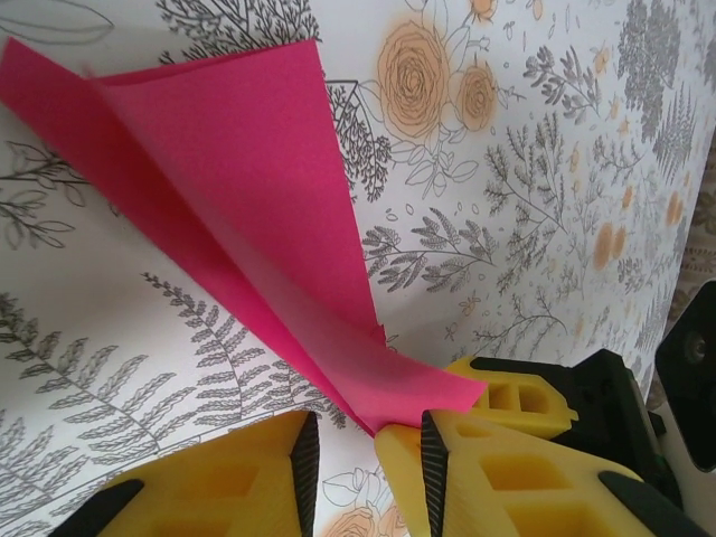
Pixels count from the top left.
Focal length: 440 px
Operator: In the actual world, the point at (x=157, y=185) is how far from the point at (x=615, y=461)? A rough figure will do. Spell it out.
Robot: One hundred sixty-five millimetres
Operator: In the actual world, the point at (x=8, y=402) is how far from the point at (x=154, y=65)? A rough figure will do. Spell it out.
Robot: Eighty-one millimetres
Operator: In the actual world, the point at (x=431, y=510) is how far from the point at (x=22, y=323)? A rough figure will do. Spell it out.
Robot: Ninety-four millimetres
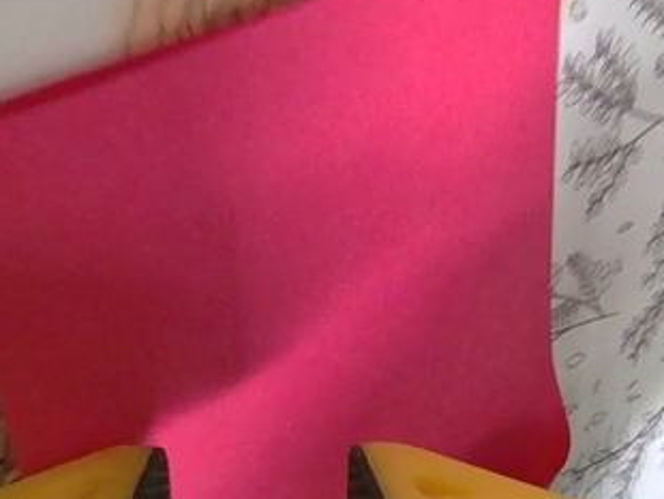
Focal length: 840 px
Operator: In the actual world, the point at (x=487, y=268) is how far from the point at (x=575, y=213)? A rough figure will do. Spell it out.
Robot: Twenty-five millimetres
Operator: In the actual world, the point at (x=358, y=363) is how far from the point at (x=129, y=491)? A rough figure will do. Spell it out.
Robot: Fifty millimetres
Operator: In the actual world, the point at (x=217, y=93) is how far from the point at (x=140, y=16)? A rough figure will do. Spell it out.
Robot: Twelve millimetres
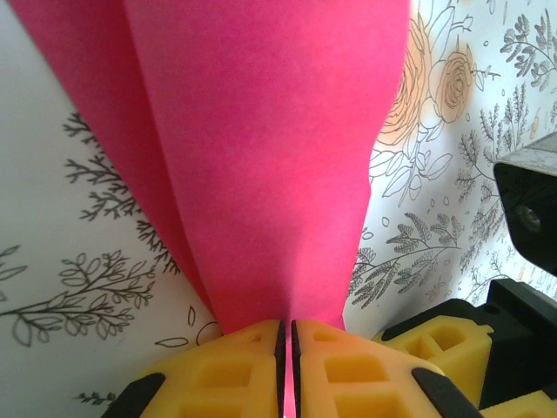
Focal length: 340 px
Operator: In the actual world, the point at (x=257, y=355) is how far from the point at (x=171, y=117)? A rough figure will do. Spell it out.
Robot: Fifty millimetres
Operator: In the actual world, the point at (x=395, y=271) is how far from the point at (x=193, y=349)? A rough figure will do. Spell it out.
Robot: Ninety-one millimetres
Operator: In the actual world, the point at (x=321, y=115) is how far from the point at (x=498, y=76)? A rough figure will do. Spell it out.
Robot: One hundred twenty-five millimetres
